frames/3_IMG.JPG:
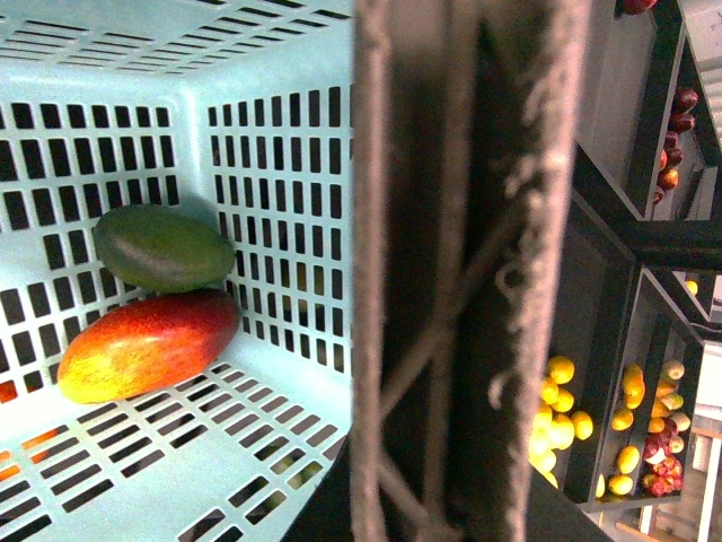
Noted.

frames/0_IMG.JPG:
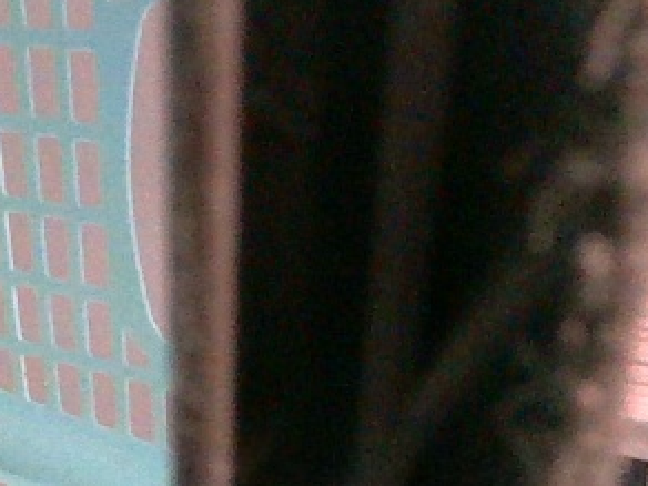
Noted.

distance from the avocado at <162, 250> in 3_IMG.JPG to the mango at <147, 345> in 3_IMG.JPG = 5.6 cm
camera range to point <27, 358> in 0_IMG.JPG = 30.3 cm
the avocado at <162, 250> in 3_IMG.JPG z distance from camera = 26.2 cm
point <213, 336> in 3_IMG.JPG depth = 29.3 cm
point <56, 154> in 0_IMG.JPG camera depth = 27.2 cm
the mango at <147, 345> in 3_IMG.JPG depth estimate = 26.3 cm
